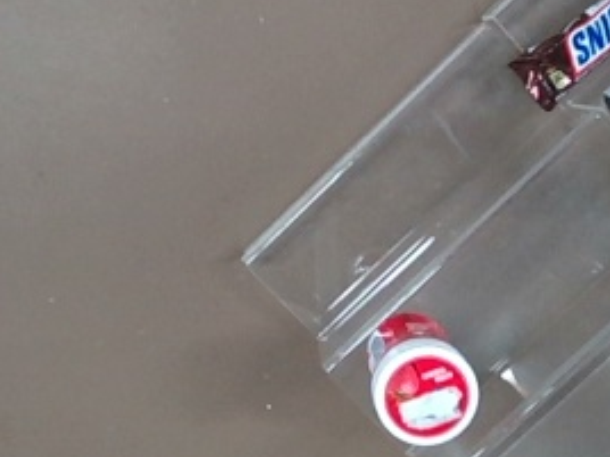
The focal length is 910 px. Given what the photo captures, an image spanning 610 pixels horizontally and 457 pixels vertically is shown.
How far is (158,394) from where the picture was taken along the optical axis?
640 mm

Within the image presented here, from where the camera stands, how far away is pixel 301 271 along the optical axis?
62.7cm

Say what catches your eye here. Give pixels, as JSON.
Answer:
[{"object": "clear stepped stand", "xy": [563, 203]}]

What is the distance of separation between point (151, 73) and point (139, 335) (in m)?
0.18

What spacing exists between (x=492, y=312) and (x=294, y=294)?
5.37 inches

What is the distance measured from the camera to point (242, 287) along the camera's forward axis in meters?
0.63

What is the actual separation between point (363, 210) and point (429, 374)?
211 mm

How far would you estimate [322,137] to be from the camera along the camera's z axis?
0.61 m

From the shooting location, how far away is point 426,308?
0.62 meters

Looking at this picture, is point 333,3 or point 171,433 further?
point 171,433

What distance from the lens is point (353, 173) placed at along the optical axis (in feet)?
2.02

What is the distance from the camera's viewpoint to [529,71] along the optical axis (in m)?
0.54

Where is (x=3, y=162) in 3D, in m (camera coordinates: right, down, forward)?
(-0.208, -0.046, 0.620)

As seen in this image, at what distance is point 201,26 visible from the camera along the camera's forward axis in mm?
606

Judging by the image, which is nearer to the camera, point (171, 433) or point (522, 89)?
point (522, 89)

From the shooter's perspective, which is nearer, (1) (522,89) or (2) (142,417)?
(1) (522,89)

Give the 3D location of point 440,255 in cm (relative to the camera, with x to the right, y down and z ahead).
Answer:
(9.2, 1.8, 61.6)

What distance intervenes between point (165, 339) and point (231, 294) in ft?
0.19
